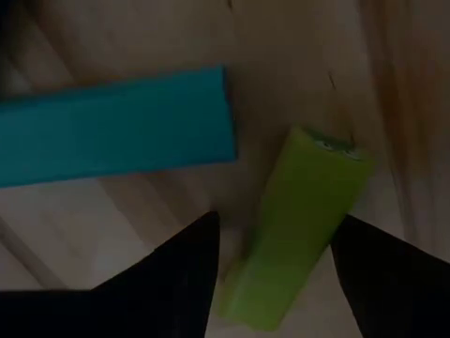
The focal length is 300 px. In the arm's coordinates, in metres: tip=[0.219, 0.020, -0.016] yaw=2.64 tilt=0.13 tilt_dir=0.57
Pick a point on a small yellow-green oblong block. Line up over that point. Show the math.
Small yellow-green oblong block: pixel (294, 221)
Going straight down, the gripper lands at: (277, 224)
Gap right in the image ≈ 0.003 m
Gap up in the image ≈ 0.014 m
Image right, in the arm's axes = (cos(yaw), sin(yaw)) = (cos(2.64), sin(2.64)) = (-0.877, 0.481)
Image up, in the arm's axes = (-sin(yaw), cos(yaw)) = (-0.481, -0.877)
Move = gap right × image right + gap up × image up = 0.003 × (-0.877, 0.481) + 0.014 × (-0.481, -0.877) = (-0.009, -0.011) m
Target = tip + move = (0.219, 0.020) + (-0.009, -0.011) = (0.210, 0.009) m
Distance to move = √((-0.009)² + (-0.011)²) = 0.014 m
Lined up before the move (within 0.02 m)? 0.014 < 0.02, so yes
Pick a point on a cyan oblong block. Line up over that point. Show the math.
Cyan oblong block: pixel (98, 127)
Going straight down, the gripper lands at: (277, 224)
Gap right in the image ≈ -0.043 m
Gap up in the image ≈ 0.045 m
Image right, in the arm's axes = (cos(yaw), sin(yaw)) = (cos(2.64), sin(2.64)) = (-0.877, 0.481)
Image up, in the arm's axes = (-sin(yaw), cos(yaw)) = (-0.481, -0.877)
Move = gap right × image right + gap up × image up = -0.043 × (-0.877, 0.481) + 0.045 × (-0.481, -0.877) = (0.016, -0.060) m
Target = tip + move = (0.219, 0.020) + (0.016, -0.060) = (0.235, -0.040) m
Distance to move = √(0.016² + (-0.060)²) = 0.062 m
Lined up before the move (within 0.02 m)? 0.062 ≥ 0.02, so no
